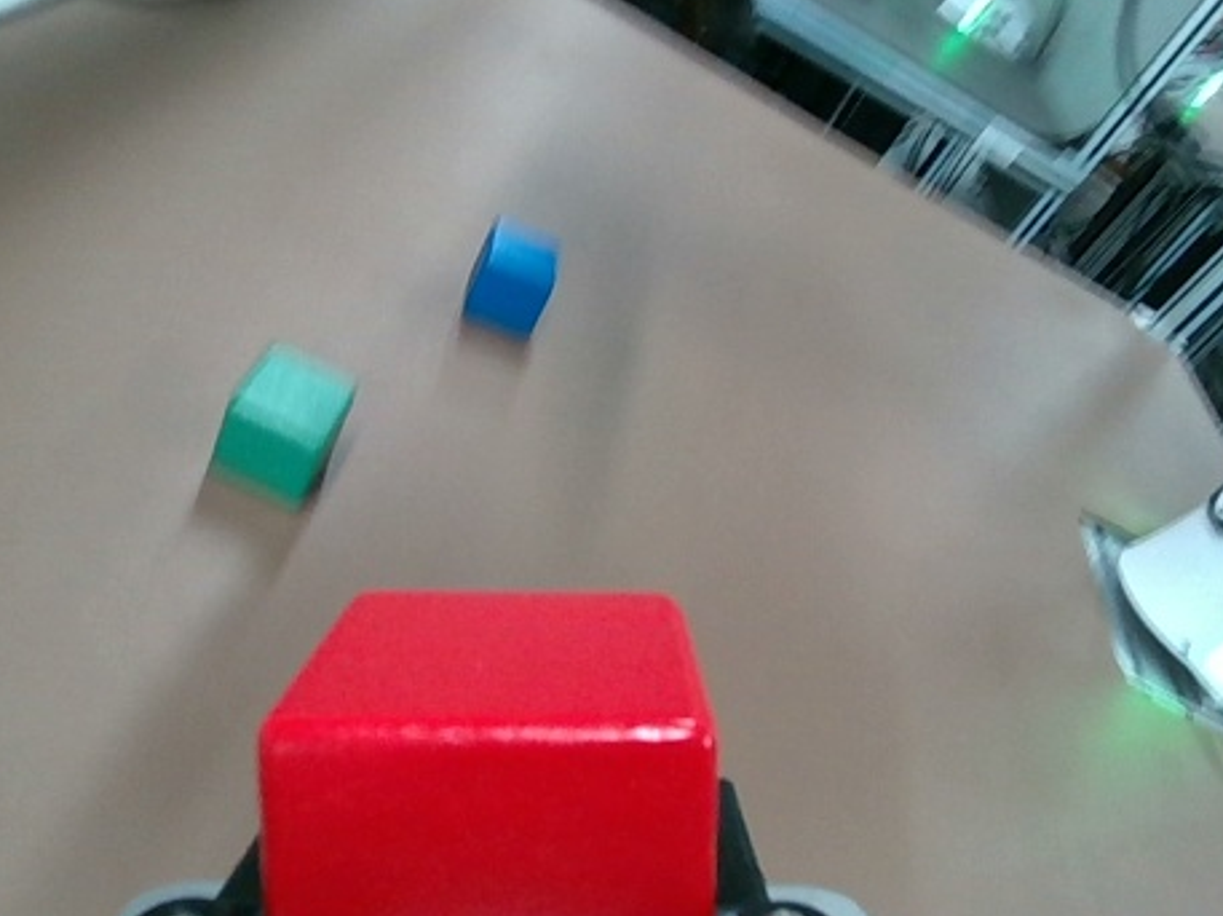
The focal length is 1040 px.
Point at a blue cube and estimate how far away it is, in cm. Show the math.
Pixel: (509, 277)
Endpoints: (492, 330), (532, 231)
Span in pixels = √((532 - 492)² + (330 - 231)²) = 107 px
Real span ≈ 7.3 cm
Distance from the camera = focal length × real span / span in pixels = 1040 × 7.3 / 107 = 71.0 cm
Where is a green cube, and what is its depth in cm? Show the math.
Pixel: (290, 419)
Endpoints: (253, 489), (313, 360)
Span in pixels = √((313 - 253)² + (489 - 360)²) = 142 px
Real span ≈ 7.1 cm
Distance from the camera = focal length × real span / span in pixels = 1040 × 7.1 / 142 = 52.0 cm
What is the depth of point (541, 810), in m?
0.118
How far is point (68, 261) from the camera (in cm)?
58.1
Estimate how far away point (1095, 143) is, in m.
2.082
